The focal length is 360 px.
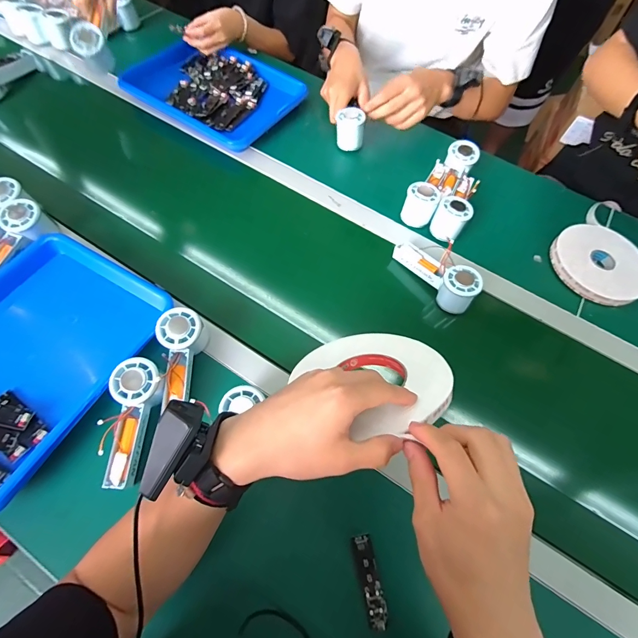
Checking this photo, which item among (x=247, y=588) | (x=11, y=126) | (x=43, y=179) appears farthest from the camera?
(x=43, y=179)

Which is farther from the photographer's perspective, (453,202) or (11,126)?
(11,126)

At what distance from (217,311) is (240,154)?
2.528 feet

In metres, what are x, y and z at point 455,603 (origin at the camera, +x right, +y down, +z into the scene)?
(0.090, 0.188, 0.235)

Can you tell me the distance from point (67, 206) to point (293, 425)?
4.806ft

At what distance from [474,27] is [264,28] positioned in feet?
1.57

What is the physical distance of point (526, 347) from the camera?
4.103ft

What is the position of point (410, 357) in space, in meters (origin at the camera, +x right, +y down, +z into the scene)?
(0.097, 0.041, 0.379)

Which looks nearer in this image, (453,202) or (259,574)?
(259,574)

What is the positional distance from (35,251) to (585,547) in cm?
132.5

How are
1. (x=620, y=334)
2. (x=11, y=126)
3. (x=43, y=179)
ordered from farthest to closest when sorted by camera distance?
(x=43, y=179), (x=11, y=126), (x=620, y=334)

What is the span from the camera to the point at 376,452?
27.2 centimetres

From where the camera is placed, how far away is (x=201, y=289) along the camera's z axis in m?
1.40

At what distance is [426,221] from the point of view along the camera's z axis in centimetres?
63.6

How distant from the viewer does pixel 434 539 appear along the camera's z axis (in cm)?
24.6

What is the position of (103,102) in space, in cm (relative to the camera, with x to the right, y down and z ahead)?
(-61.4, -61.9, 101.4)

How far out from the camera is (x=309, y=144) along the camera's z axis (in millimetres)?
762

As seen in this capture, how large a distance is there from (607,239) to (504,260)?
0.583 feet

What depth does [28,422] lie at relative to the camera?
0.44 meters

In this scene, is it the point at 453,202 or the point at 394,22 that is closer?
the point at 453,202

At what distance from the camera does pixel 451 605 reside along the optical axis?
0.24 m

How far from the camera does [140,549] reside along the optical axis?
11.62 inches

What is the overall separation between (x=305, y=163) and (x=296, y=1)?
48.5cm
